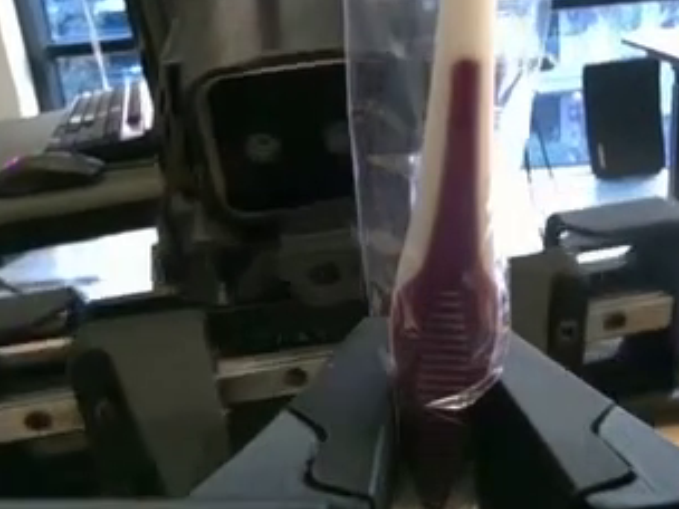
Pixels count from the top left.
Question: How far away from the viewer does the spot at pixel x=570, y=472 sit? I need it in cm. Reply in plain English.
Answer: I'd say 6 centimeters.

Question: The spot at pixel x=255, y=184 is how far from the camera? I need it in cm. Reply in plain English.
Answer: The spot at pixel x=255, y=184 sits about 17 centimeters away.

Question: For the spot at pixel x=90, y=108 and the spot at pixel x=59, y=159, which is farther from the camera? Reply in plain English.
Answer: The spot at pixel x=90, y=108 is deeper.

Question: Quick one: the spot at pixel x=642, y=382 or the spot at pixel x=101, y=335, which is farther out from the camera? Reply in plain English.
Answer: The spot at pixel x=642, y=382, by depth.

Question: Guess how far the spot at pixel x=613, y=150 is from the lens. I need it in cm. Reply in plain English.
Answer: Around 319 centimeters.

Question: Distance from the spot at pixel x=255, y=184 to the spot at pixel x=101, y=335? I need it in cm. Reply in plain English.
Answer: approx 5 centimeters

